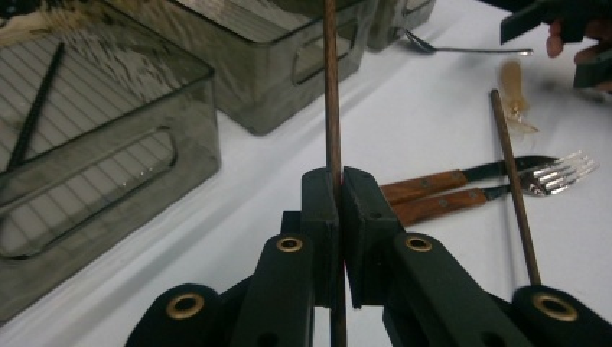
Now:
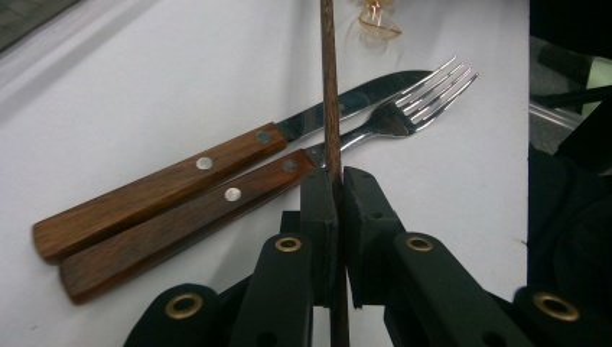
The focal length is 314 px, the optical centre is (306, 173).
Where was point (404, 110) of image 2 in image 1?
[540, 179]
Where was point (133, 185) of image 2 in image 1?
[389, 186]
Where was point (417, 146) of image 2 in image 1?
[551, 204]
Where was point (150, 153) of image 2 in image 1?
[385, 173]
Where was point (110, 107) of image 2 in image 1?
[360, 144]
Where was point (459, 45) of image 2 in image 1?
[579, 145]
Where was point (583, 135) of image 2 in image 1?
out of view
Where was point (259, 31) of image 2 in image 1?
[438, 114]
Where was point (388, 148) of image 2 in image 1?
[530, 200]
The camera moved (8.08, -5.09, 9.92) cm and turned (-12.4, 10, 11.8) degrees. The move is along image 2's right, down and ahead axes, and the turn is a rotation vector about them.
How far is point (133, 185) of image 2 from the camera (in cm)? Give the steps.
In image 1: (389, 186)
Lens distortion: small
With the camera's turn undone = (389, 186) rotated by (12.4, -10, -11.8) degrees = (328, 107)
Shift in x = 328 - 133 = 195 px
Pixels from centre = 328 - 306 = 22 px
Depth = (focal length × move right - pixels from centre × move ahead) / shift = (314 × 8.08 - 22 × 9.92) / 195 = (2537.12 - 218.24) / 195 = 2318.88 / 195 = 11.9 cm
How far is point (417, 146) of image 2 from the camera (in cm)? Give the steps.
In image 1: (551, 204)
Lens distortion: small
With the camera's turn undone = (551, 204) rotated by (12.4, -10, -11.8) degrees = (471, 95)
Shift in x = 471 - 417 = 54 px
Pixels from centre = 471 - 306 = 165 px
Depth = (focal length × move right - pixels from centre × move ahead) / shift = (314 × 8.08 - 165 × 9.92) / 54 = (2537.12 - 1636.8) / 54 = 900.32 / 54 = 16.7 cm
